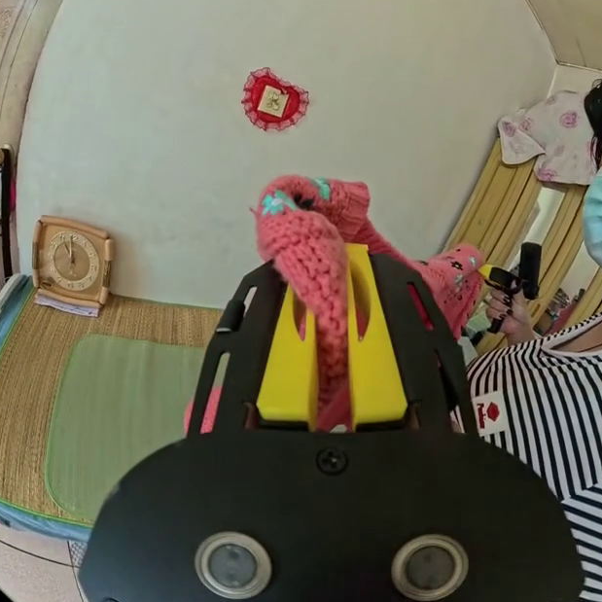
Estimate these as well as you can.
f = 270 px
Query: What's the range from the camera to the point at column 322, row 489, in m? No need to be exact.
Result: roughly 0.05 meters
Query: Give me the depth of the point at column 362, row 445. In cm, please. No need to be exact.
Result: roughly 5 centimeters
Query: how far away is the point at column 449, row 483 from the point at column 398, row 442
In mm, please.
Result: roughly 15 millimeters
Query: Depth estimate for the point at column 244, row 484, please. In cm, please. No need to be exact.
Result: roughly 5 centimeters
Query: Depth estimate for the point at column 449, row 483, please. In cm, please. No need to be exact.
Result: roughly 5 centimeters
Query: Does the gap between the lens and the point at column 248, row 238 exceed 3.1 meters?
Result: no
